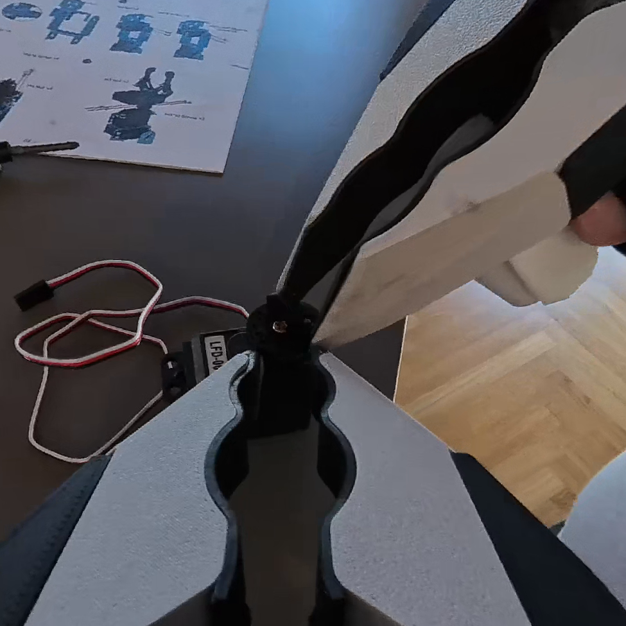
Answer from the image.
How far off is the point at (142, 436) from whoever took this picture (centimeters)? 9.6 cm.
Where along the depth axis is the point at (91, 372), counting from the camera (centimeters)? 19.4 cm.
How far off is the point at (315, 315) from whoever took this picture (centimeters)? 15.1 cm.
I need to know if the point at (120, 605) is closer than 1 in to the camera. No.
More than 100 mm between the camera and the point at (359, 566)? No.
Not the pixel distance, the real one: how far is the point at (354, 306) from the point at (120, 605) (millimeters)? 86 mm.
